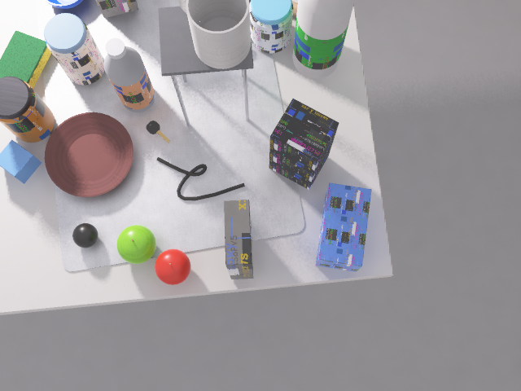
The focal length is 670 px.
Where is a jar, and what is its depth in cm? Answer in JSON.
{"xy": [74, 48], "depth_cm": 110.6}
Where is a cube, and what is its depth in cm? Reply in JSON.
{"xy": [19, 161], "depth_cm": 115.5}
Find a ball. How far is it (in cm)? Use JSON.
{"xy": [85, 235], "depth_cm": 112.8}
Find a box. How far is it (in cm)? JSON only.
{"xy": [343, 227], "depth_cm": 110.0}
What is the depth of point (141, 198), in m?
1.19
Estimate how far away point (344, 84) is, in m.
1.24
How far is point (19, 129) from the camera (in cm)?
113.6
